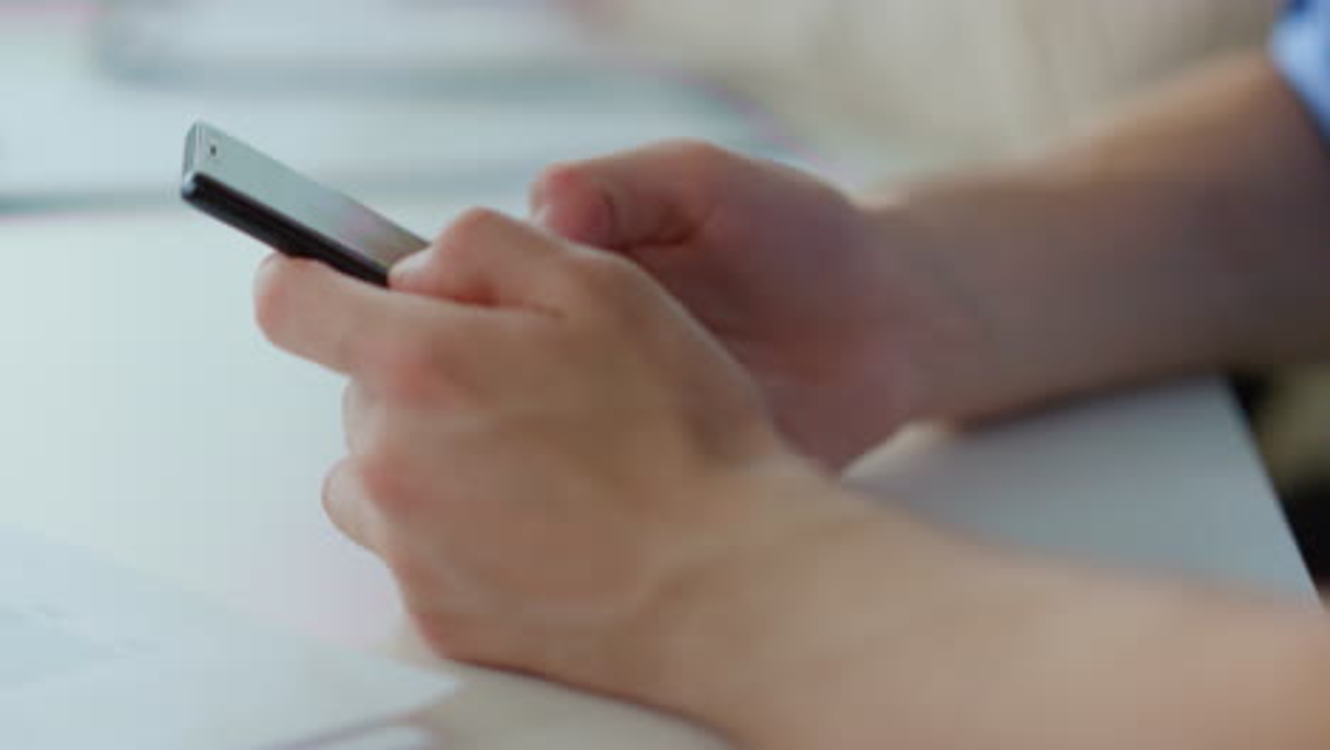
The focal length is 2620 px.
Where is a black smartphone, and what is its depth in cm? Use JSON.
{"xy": [288, 208], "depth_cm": 64.2}
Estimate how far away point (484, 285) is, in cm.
64.4
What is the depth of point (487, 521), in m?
0.62
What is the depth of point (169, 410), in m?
0.76
